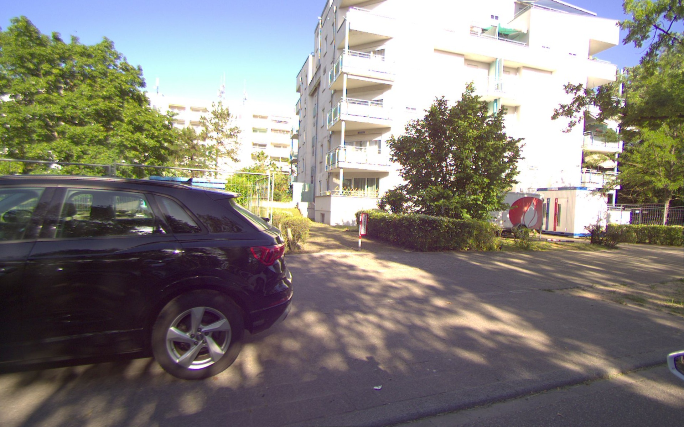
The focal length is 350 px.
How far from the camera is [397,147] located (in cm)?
1292

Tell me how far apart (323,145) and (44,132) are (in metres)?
16.8

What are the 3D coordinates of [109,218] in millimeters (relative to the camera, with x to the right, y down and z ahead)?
(-1929, 17, 2873)

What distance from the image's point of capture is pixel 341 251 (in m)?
9.40

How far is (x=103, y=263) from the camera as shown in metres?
2.59

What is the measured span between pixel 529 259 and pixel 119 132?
2049 centimetres

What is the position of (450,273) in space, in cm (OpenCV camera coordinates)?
(219, 115, 723)

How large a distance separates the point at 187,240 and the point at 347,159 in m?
19.0

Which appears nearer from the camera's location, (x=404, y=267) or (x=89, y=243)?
(x=89, y=243)

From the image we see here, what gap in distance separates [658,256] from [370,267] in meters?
10.5

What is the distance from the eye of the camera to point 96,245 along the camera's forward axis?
2.53 m

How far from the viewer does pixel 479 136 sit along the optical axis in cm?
1131

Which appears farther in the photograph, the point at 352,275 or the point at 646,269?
the point at 646,269

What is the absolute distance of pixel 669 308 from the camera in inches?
224

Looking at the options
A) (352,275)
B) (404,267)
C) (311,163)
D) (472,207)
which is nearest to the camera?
(352,275)

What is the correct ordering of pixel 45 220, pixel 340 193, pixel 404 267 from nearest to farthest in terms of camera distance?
pixel 45 220 < pixel 404 267 < pixel 340 193

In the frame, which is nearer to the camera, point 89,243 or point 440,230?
point 89,243

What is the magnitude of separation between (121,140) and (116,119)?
2.81 m

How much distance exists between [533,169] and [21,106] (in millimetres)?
32536

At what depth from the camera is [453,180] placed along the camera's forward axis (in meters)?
12.7

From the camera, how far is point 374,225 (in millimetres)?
12914

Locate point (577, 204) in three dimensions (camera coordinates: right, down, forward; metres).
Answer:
(13.99, -0.67, 21.06)

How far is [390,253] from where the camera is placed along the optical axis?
9.33m
